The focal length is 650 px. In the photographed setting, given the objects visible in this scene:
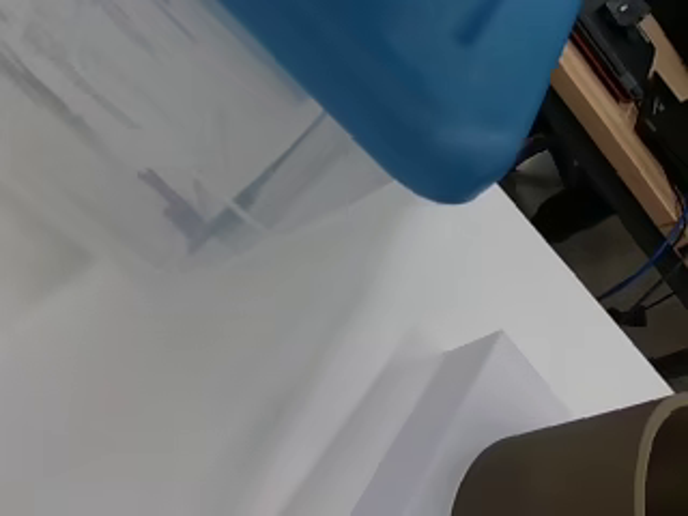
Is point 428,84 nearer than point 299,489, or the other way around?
point 428,84

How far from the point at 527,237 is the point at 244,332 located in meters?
0.305

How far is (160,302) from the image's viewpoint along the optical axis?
0.328m

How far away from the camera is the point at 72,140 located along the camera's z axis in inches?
12.42

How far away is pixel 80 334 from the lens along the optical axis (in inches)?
11.76

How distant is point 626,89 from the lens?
103.1 centimetres

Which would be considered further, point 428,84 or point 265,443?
point 265,443

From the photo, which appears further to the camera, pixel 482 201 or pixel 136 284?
pixel 482 201

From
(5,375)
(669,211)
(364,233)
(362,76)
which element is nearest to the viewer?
(362,76)

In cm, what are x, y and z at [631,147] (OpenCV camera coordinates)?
(43.2, -16.9, 100.1)

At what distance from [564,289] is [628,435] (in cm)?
30.4

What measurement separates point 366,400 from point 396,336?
0.176ft

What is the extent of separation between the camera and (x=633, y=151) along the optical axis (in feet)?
3.286

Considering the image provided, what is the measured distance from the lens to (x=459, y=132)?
141 millimetres

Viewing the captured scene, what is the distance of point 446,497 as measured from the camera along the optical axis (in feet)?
1.074

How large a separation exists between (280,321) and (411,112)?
24.6 cm

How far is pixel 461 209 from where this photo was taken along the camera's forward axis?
52.1 cm

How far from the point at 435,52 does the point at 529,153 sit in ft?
6.954

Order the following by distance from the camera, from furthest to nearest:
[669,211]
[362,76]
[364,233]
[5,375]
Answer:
[669,211] > [364,233] > [5,375] > [362,76]

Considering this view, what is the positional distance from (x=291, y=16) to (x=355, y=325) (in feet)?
0.936

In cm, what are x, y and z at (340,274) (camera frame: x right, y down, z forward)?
(-0.4, 1.0, 41.2)

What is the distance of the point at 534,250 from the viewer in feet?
1.848

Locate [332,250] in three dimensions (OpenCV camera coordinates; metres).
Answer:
(-0.010, -0.005, 0.416)
